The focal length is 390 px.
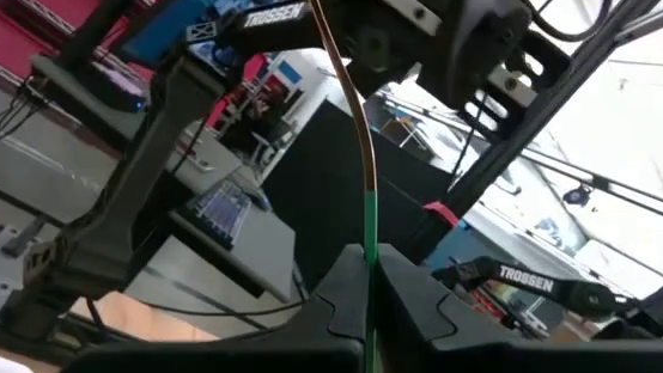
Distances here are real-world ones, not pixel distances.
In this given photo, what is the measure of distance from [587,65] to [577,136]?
4047 mm

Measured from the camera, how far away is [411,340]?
0.067 m

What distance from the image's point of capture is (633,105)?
10.191 feet

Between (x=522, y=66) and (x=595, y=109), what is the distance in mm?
4072

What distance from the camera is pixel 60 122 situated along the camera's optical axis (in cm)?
234.5

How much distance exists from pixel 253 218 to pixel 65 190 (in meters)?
1.365

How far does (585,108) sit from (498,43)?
4.170 m

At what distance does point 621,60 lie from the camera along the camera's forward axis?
2925 millimetres

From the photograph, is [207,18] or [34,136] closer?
[207,18]

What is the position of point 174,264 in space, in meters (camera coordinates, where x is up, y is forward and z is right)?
(-0.485, 2.380, -0.973)

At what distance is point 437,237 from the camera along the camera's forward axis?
0.581 m

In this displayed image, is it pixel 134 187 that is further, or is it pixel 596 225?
pixel 596 225

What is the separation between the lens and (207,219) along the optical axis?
917mm

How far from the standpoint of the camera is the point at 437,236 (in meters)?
0.580

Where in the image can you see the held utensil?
(368,206)

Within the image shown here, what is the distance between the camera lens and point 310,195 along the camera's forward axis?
4.131 metres

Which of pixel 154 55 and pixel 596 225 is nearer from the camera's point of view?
pixel 154 55

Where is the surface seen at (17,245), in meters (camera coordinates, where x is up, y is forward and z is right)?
(-0.081, 0.525, -0.430)
